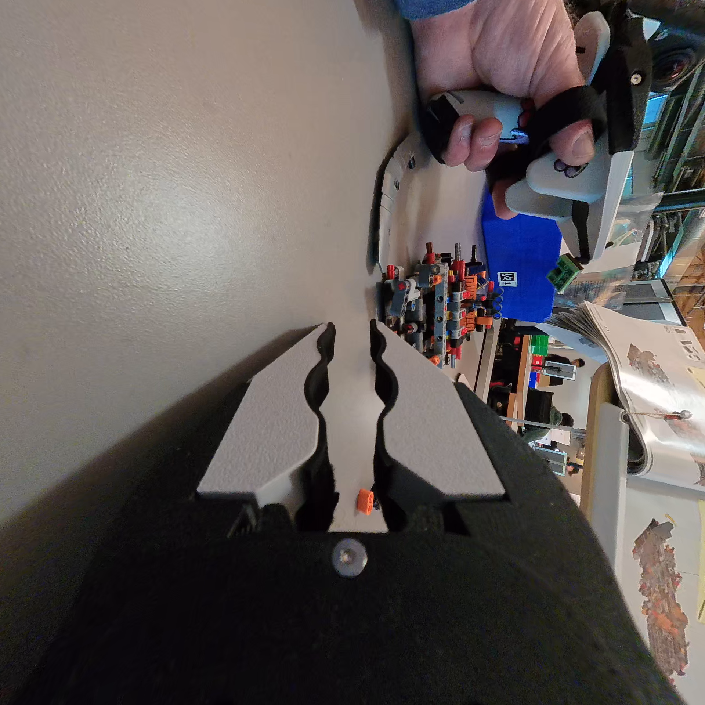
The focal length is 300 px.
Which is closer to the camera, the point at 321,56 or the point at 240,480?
the point at 240,480

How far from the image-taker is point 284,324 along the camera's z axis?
130 mm

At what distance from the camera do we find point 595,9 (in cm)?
19.4

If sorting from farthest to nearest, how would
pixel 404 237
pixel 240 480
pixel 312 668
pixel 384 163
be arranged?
1. pixel 404 237
2. pixel 384 163
3. pixel 240 480
4. pixel 312 668

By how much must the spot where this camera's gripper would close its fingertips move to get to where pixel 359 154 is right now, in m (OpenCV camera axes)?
(0.003, -0.096, 0.013)

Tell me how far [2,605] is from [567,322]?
0.522 metres

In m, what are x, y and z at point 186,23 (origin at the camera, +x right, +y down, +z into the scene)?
(-0.048, -0.096, 0.086)

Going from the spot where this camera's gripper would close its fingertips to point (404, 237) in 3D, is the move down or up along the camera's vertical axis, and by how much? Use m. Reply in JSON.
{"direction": "up", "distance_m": 0.073}

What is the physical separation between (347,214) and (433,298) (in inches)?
4.65

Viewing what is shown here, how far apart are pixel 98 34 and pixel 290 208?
0.067 metres

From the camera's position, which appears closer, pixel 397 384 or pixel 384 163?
pixel 397 384

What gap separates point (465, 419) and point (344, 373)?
0.327ft

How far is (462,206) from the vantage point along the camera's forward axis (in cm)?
35.2

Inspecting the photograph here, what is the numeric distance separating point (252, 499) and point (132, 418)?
4.9 cm

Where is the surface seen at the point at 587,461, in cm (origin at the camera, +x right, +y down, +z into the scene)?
(26.7, 12.3, 33.6)

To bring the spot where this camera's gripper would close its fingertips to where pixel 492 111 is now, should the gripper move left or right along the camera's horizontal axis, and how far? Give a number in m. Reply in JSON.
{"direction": "right", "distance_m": 0.097}

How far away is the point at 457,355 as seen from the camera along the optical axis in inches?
10.81

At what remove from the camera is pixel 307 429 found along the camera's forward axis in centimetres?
7.8

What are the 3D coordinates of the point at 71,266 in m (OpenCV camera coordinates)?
(-0.067, -0.021, 0.071)

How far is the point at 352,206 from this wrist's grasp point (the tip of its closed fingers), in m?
0.067

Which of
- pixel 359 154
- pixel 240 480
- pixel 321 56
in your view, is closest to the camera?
pixel 240 480

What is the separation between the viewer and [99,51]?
0.234 feet

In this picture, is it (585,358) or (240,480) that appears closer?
(240,480)

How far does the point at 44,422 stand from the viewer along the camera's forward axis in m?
0.069

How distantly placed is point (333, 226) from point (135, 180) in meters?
0.090

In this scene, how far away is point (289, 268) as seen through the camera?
0.129 m

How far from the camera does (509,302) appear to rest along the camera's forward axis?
58.2 centimetres
